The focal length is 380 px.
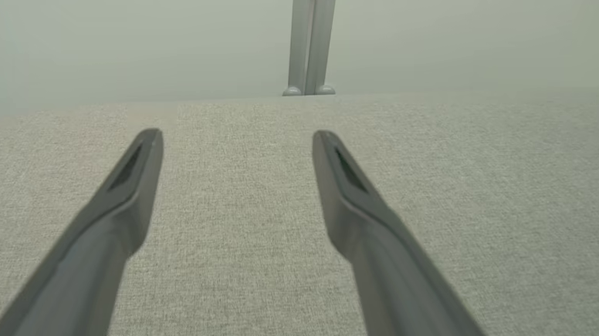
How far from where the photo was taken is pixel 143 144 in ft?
0.296

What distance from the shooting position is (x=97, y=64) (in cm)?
65.8

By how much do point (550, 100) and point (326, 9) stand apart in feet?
1.262

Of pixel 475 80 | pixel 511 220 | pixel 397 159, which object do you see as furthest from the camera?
pixel 475 80

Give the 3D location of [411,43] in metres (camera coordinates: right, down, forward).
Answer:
(0.222, -0.251, 0.777)

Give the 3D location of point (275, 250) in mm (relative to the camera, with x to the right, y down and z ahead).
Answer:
(-16, 54, 256)

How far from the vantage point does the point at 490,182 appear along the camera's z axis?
0.335 m

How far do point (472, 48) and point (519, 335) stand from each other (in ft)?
2.324

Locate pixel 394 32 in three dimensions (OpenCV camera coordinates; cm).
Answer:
(18.7, -26.7, 75.5)

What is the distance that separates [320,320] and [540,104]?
0.399m

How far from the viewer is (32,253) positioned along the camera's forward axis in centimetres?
23.2

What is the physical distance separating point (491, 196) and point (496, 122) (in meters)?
0.142

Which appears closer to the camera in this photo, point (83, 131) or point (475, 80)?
point (83, 131)

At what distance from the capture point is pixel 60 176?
296 mm

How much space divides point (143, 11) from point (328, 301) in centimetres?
60.5

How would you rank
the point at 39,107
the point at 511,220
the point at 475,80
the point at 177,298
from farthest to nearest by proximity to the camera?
the point at 475,80, the point at 39,107, the point at 511,220, the point at 177,298

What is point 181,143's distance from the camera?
1.131ft

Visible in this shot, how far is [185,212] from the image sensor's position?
274 mm

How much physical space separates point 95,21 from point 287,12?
359mm

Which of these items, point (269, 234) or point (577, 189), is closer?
point (269, 234)

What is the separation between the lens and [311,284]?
24.0cm

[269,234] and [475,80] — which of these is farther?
[475,80]

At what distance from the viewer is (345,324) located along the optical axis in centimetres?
22.5
